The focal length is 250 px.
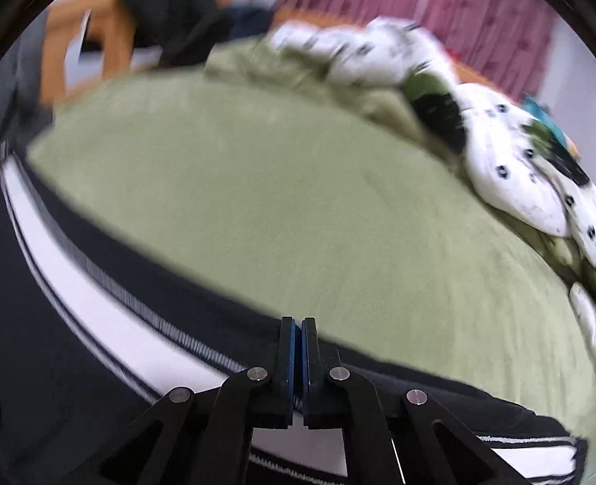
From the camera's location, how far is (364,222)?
0.240 m

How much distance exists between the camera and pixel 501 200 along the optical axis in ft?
1.104

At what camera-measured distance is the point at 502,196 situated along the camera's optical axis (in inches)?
13.06

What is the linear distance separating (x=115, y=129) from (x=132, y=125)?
36 millimetres

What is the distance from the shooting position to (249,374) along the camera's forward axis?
74 mm

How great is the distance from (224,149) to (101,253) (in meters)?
0.192

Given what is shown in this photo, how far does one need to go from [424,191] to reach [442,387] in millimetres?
272

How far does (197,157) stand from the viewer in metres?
0.266

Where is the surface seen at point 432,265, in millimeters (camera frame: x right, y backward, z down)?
(134, -222, 21)

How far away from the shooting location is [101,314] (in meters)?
0.120

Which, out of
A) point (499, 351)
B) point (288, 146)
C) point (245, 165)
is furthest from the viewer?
point (288, 146)

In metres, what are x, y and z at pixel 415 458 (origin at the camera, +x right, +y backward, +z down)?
(0.032, -0.042, 0.057)

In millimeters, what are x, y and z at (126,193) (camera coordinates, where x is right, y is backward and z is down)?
(-173, -207, -54)

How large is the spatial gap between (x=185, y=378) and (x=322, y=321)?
3.73 inches

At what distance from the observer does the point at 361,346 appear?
0.505 feet

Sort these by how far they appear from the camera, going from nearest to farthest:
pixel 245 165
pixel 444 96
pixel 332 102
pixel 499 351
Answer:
pixel 499 351, pixel 245 165, pixel 444 96, pixel 332 102

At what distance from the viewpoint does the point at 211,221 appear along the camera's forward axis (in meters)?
0.202

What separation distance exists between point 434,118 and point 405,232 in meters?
0.330

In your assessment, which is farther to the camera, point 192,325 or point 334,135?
point 334,135

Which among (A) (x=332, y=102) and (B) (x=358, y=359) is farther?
(A) (x=332, y=102)

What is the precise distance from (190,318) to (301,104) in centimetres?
48.2

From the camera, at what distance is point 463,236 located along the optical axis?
27.4 centimetres

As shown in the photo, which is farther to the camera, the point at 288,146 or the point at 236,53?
the point at 236,53
